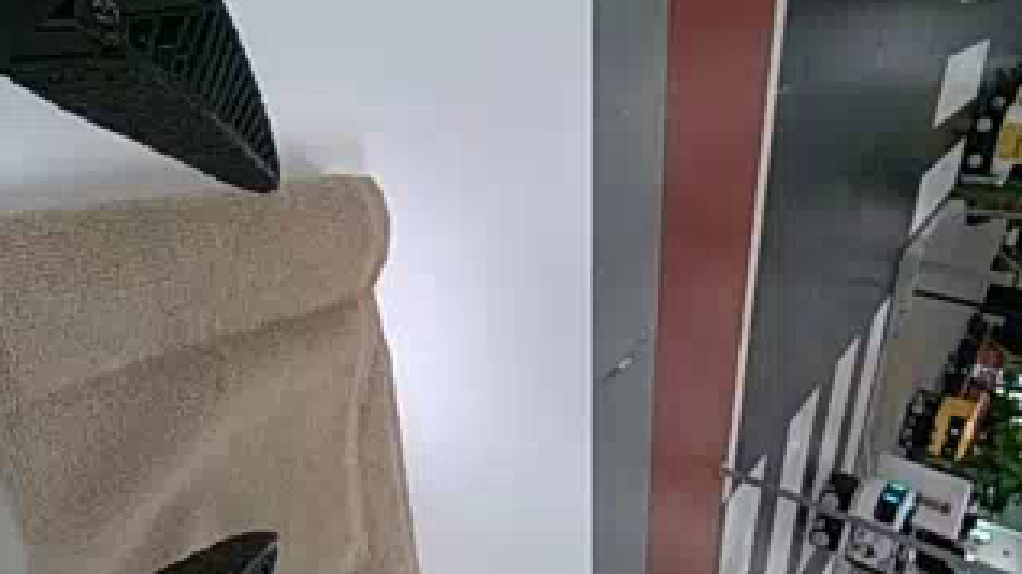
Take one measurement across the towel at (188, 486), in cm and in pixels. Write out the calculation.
Real size ≈ 20.1 cm
Endpoints: (12, 508), (402, 461)
Size in the image = sqrt((402 - 12)^2 + (508 - 461)^2) = 393 px
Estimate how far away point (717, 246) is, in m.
2.87
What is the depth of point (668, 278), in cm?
257.2
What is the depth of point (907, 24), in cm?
440.1
